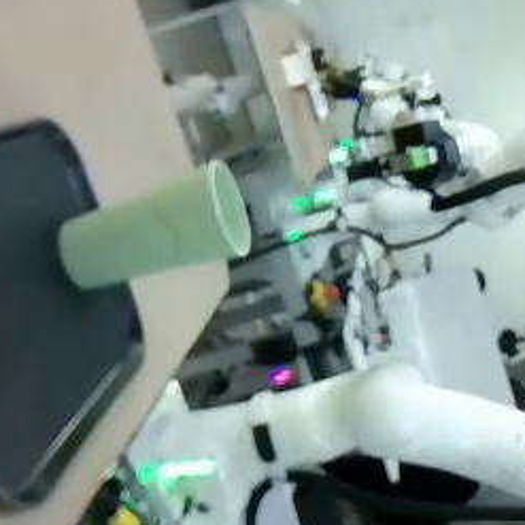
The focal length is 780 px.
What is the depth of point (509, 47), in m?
5.022
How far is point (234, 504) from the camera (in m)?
1.085
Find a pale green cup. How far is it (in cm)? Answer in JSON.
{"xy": [194, 222], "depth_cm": 65.0}
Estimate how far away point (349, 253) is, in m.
2.944
